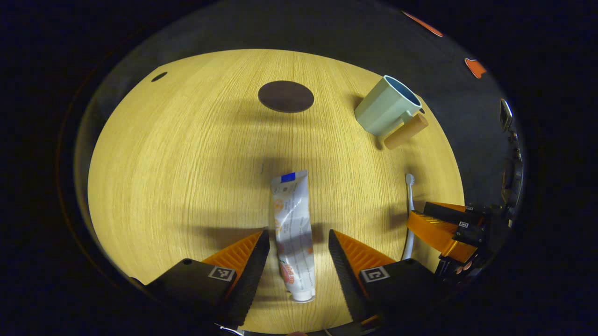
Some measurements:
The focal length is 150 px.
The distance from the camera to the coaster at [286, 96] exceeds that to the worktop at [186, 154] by 5.4 cm.
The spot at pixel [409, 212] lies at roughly 16.9 cm from the camera.
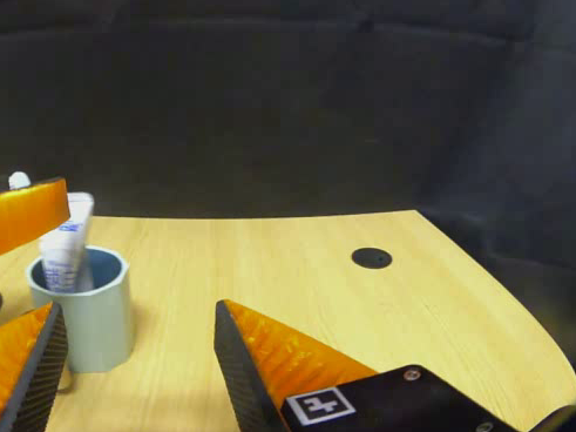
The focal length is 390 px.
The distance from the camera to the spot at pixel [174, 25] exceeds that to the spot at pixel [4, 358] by 29.6 cm.
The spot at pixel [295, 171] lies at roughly 53.3 cm from the camera.
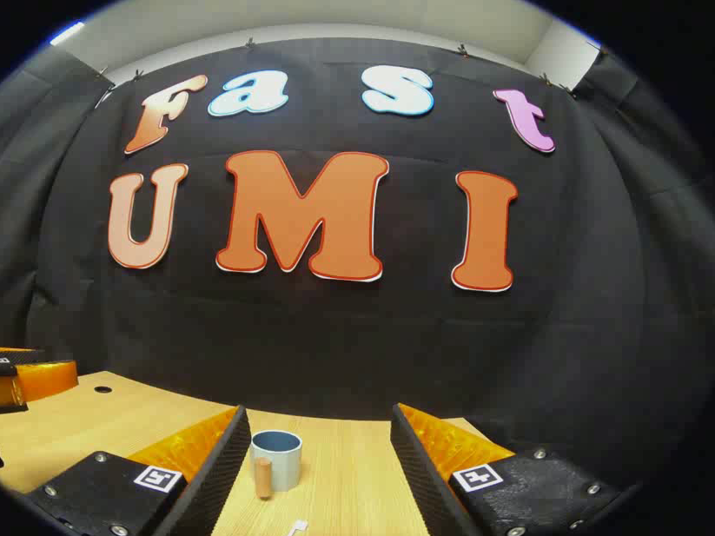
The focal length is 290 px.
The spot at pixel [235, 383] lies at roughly 59.0 cm from the camera.
